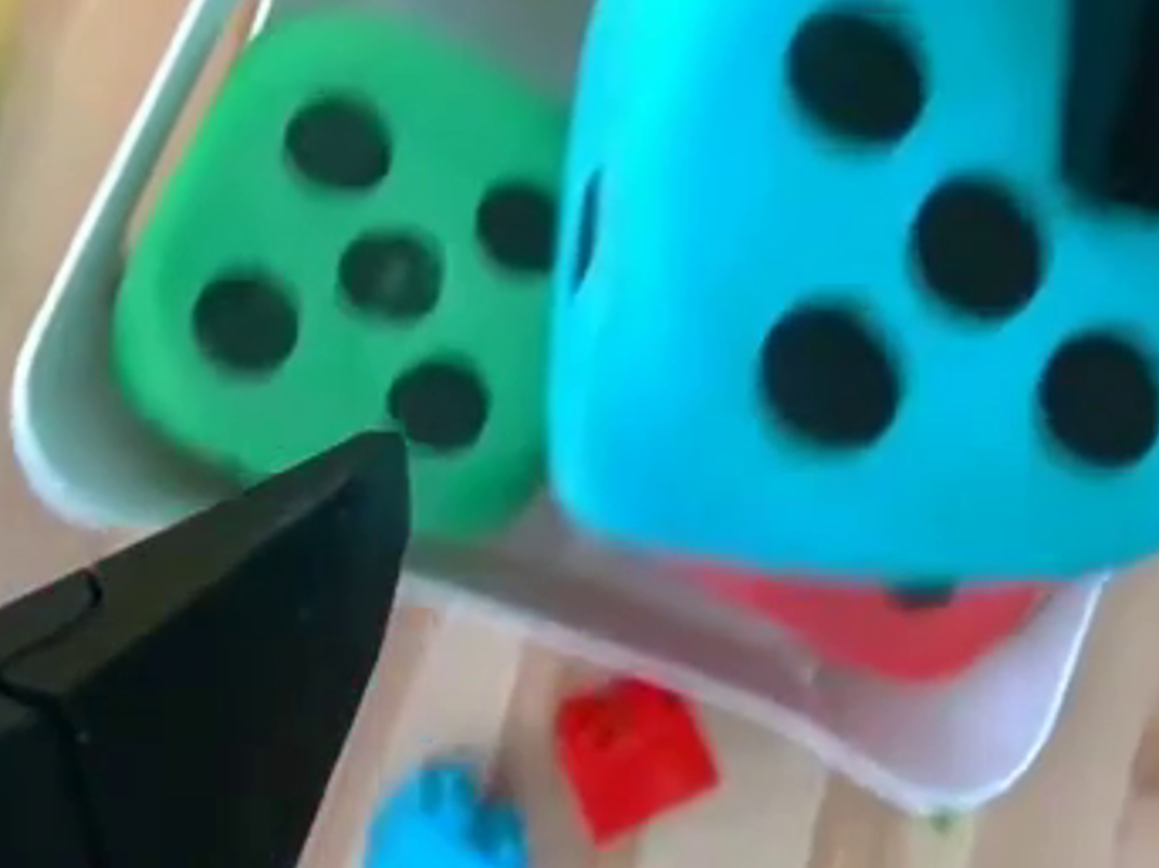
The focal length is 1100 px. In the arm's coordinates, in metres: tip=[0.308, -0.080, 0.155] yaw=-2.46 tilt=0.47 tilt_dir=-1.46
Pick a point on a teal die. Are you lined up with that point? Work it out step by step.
Teal die: pixel (890, 238)
Where the gripper would land: (763, 452)
Gap right in the picture: about 0.015 m
Gap up in the picture: about 0.024 m
Picture right, in the arm's axes = (cos(yaw), sin(yaw)) = (cos(-2.46), sin(-2.46)) = (-0.777, -0.630)
Picture up, in the arm's axes = (-sin(yaw), cos(yaw)) = (0.630, -0.777)
Move = gap right * picture right + gap up * picture up = 0.015 * (-0.777, -0.630) + 0.024 * (0.630, -0.777) = (0.003, -0.028) m
Goal = tip + move = (0.308, -0.080) + (0.003, -0.028) = (0.311, -0.108) m
Length of the move = sqrt(0.003^2 + (-0.028)^2) = 0.028 m
Lined up (within 0.02 m)? 0.028 >= 0.02, so no
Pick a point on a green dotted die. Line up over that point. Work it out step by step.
Green dotted die: pixel (349, 305)
Where the gripper would land: (763, 452)
Gap right in the picture: about -0.050 m
Gap up in the picture: about 0.018 m
Picture right, in the arm's axes = (cos(yaw), sin(yaw)) = (cos(-2.46), sin(-2.46)) = (-0.777, -0.630)
Picture up, in the arm's axes = (-sin(yaw), cos(yaw)) = (0.630, -0.777)
Move = gap right * picture right + gap up * picture up = -0.050 * (-0.777, -0.630) + 0.018 * (0.630, -0.777) = (0.050, 0.018) m
Goal = tip + move = (0.308, -0.080) + (0.050, 0.018) = (0.358, -0.062) m
Length of the move = sqrt(0.050^2 + 0.018^2) = 0.053 m
Already lined up (within 0.02 m)? 0.053 >= 0.02, so no
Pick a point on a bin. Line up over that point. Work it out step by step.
Bin: pixel (76, 393)
Where the gripper would land: (763, 452)
Gap right in the picture: about -0.094 m
Gap up in the picture: about 0.004 m
Picture right, in the arm's axes = (cos(yaw), sin(yaw)) = (cos(-2.46), sin(-2.46)) = (-0.777, -0.630)
Picture up, in the arm's axes = (-sin(yaw), cos(yaw)) = (0.630, -0.777)
Move = gap right * picture right + gap up * picture up = -0.094 * (-0.777, -0.630) + 0.004 * (0.630, -0.777) = (0.076, 0.056) m
Goal = tip + move = (0.308, -0.080) + (0.076, 0.056) = (0.384, -0.024) m
Length of the move = sqrt(0.076^2 + 0.056^2) = 0.094 m
Already lined up (within 0.02 m)? 0.094 >= 0.02, so no
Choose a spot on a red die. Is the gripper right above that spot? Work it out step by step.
Red die: pixel (856, 619)
Where the gripper would land: (763, 452)
Gap right in the picture: about 0.040 m
Gap up in the picture: about -0.039 m
Picture right, in the arm's axes = (cos(yaw), sin(yaw)) = (cos(-2.46), sin(-2.46)) = (-0.777, -0.630)
Picture up, in the arm's axes = (-sin(yaw), cos(yaw)) = (0.630, -0.777)
Move = gap right * picture right + gap up * picture up = 0.040 * (-0.777, -0.630) + (-0.039) * (0.630, -0.777) = (-0.056, 0.005) m
Goal = tip + move = (0.308, -0.080) + (-0.056, 0.005) = (0.252, -0.075) m
Length of the move = sqrt((-0.056)^2 + 0.005^2) = 0.056 m
Lined up (within 0.02 m)? 0.056 >= 0.02, so no
